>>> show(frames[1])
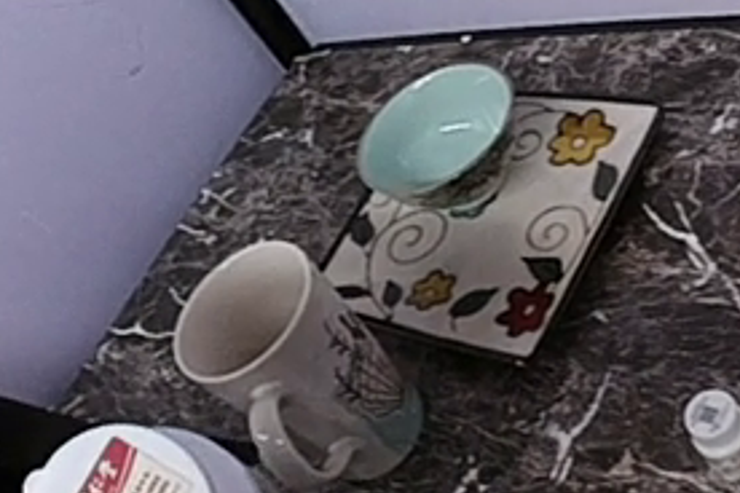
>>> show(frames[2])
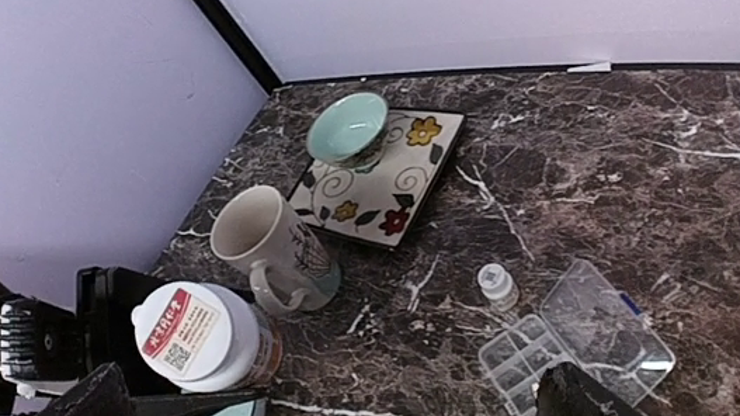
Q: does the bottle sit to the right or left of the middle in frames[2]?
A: right
